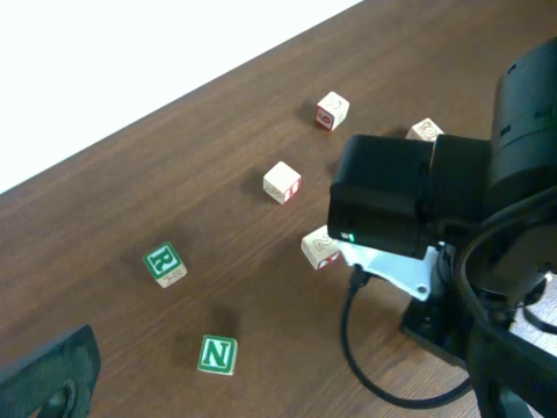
Query: Distance of the surface at (306, 357) from the lens?
Result: 365 mm.
Query: I need to know which is nearer the camera, the surface at (176, 334) or the surface at (205, 45).
Result: The surface at (176, 334).
Query: Next: depth of the surface at (308, 163) minus depth of the surface at (28, 329).
Result: 95 mm.
Query: Does the surface at (21, 63) lie farther from the camera than the surface at (71, 208)?
Result: No.
Query: what is distance between the surface at (205, 45) and the surface at (28, 329)
Result: 373 mm.
